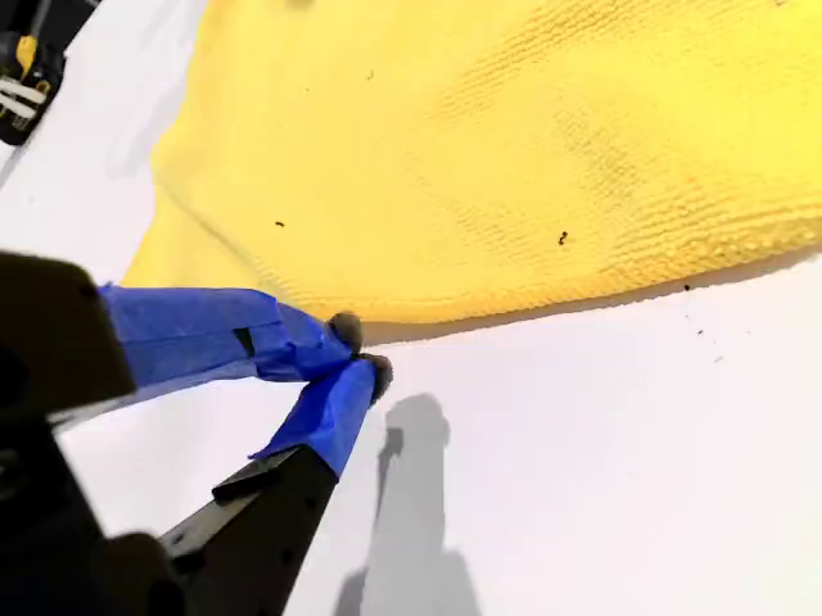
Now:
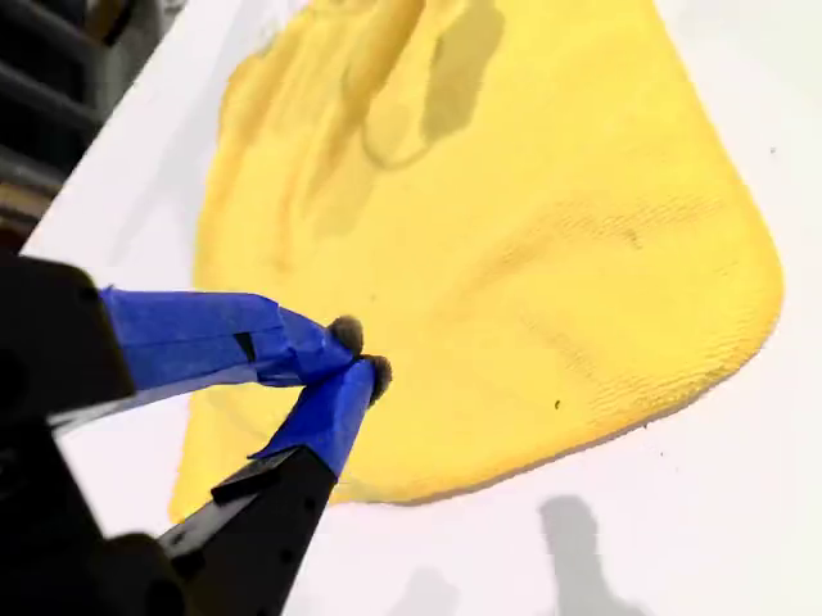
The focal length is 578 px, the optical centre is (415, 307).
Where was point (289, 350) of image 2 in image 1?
on the gripper
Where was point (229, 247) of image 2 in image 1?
[239, 20]
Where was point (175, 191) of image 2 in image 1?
out of view
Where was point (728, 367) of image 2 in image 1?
out of view
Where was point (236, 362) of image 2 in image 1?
on the gripper
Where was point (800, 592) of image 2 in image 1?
out of view
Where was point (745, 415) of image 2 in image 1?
out of view
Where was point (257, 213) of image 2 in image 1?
out of view
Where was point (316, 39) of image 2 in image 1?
out of view
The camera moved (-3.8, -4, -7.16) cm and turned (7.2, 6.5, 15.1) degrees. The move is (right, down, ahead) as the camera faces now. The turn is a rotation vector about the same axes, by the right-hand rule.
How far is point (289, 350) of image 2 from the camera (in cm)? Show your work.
In image 1: it moves with the camera, so can't triangulate
Depth ≈ 10.8 cm
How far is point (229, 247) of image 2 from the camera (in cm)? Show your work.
In image 1: (239, 20)
Lens distortion: small
With the camera's turn undone = (239, 20) rotated by (-7.2, -6.5, -15.1) degrees = (115, 157)
Parallax in x = 115 - 229 = -114 px
Pixels from centre = 115 - 415 = -300 px
Depth = (focal length * move right - pixels from centre * move ahead) / parallax = (578 * (-3.8) - (-300) * (-7.16)) / (-114) = (-2196.4 - 2148) / (-114) = -4344.4 / (-114) = 38.1 cm
